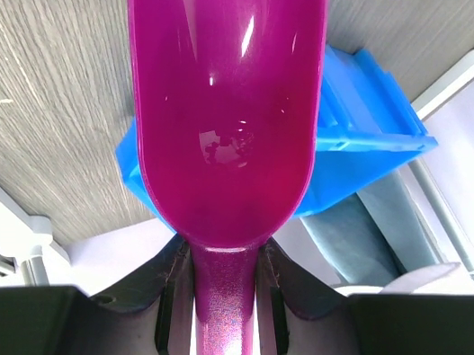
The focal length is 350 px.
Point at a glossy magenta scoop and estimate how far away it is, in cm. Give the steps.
Position in the image: (228, 42)
Edges: (146, 186), (306, 186)
Span in pixels = 306 - 146 = 160 px
Actual span ≈ 5.3 cm
Depth = focal length · actual span / span in pixels = 350 · 5.3 / 160 = 11.6 cm
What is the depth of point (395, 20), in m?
0.313
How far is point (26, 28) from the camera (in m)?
0.191
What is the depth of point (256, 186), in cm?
12.2
